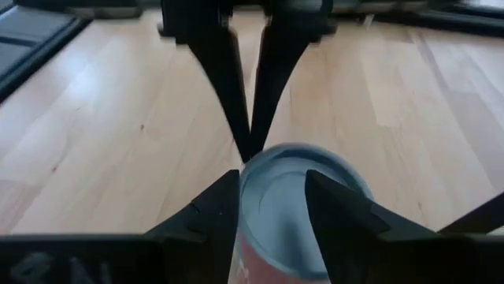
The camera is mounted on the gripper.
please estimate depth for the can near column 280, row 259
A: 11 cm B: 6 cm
A
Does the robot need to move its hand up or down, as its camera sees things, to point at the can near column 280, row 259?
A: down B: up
A
